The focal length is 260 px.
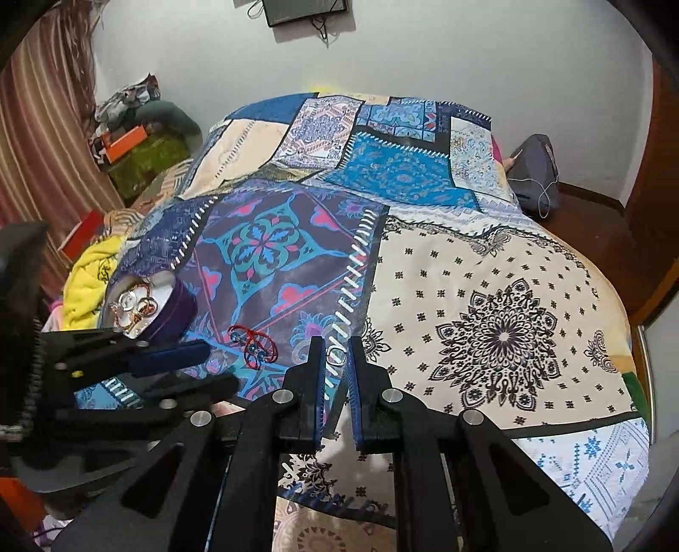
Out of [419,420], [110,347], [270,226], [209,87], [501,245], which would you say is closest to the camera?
[419,420]

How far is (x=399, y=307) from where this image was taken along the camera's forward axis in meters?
0.194

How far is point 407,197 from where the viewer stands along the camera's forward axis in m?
0.388

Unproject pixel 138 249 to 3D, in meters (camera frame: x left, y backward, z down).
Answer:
(0.257, -0.280, -0.042)

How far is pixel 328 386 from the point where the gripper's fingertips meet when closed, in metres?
0.059

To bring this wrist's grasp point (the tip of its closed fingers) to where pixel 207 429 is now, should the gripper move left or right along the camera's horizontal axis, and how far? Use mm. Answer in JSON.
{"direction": "left", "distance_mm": 38}

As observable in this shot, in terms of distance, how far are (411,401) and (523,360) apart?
0.104m

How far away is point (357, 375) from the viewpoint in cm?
9.0

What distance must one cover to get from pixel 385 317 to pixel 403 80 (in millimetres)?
1339

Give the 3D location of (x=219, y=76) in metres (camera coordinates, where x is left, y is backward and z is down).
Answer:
(0.655, -1.091, -1.204)

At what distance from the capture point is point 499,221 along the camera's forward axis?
0.243 meters

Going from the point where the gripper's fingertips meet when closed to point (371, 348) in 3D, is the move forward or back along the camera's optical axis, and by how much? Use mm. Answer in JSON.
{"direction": "forward", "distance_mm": 57}

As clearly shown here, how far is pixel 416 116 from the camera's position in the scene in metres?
0.518

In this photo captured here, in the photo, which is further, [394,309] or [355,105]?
[355,105]

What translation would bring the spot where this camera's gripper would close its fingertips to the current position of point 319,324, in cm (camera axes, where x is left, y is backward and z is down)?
(1.0, -7.2, -0.3)

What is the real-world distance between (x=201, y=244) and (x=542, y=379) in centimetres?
33.1

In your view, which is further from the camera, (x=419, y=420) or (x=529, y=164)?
(x=529, y=164)

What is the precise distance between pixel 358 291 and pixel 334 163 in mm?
383

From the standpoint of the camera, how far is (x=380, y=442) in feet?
0.215

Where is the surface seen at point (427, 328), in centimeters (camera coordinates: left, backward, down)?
(-7.3, -18.5, 3.5)

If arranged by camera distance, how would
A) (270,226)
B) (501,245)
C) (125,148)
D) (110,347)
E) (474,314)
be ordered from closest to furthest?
(110,347) → (474,314) → (501,245) → (270,226) → (125,148)

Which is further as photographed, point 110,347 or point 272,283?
point 272,283

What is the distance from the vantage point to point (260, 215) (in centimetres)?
26.6

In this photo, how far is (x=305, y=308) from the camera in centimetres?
20.9

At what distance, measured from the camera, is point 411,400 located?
0.076 m

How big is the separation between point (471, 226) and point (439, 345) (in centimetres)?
16.4

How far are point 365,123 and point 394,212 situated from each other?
15.41 inches
